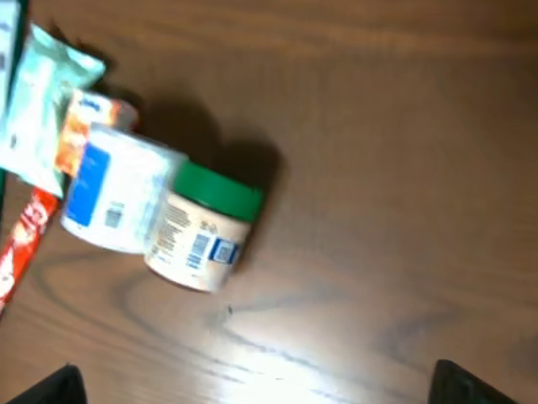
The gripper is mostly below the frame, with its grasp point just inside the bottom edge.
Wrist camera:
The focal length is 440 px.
Need to align with the pale green wipes pack at pixel (57,69): what's my horizontal and vertical correction (cm)? A rough figure will do. Spell it out.
=> Left: seventeen centimetres, then up: five centimetres
Do you know how far the fingertips are from the jar at pixel (210,208) (cm)? A rough figure will do. Spell it out.
=> Twenty-two centimetres
How far ahead of the fingertips, along the gripper's axis, is the pale green wipes pack at pixel (57,69) (cm)? A rough figure will do. Spell it out.
=> Thirty-three centimetres
